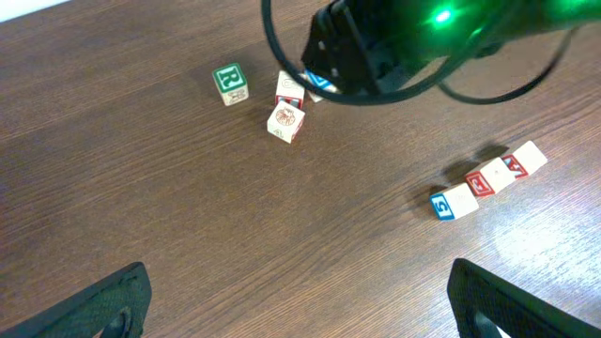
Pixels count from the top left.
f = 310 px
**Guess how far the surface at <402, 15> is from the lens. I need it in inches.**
About 6.8 in

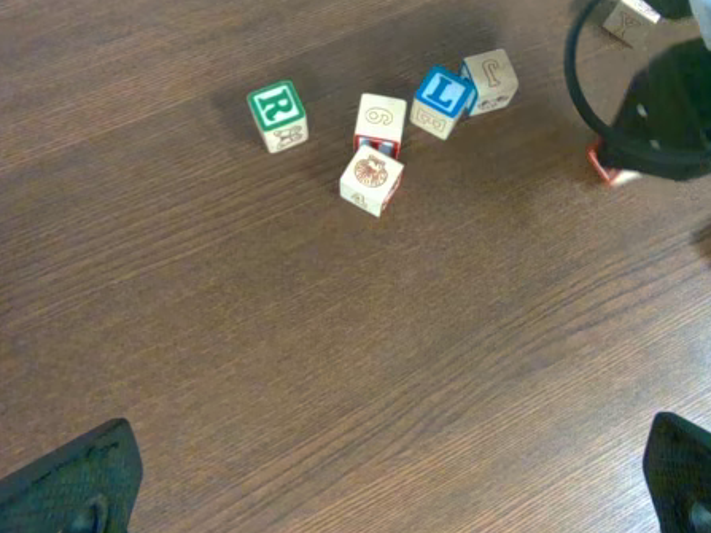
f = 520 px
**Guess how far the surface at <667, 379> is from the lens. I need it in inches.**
About 12.8 in

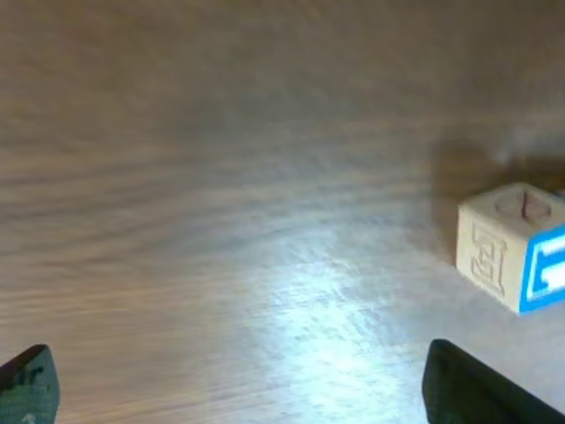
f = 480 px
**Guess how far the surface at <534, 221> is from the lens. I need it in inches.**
About 6.4 in

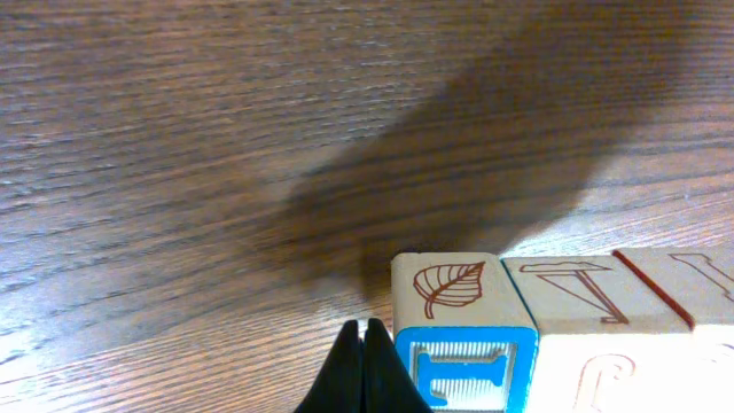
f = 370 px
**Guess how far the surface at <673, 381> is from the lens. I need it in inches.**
About 3.2 in

